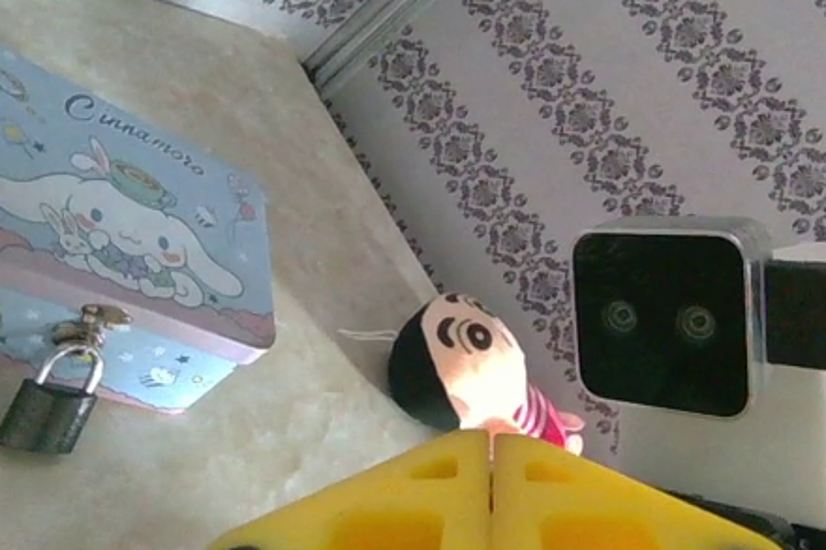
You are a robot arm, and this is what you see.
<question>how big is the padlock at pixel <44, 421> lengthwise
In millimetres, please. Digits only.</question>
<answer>50</answer>
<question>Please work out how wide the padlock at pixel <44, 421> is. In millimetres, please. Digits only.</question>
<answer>31</answer>
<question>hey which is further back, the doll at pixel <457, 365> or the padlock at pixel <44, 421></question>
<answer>doll</answer>
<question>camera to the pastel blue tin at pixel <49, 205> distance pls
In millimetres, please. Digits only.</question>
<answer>324</answer>
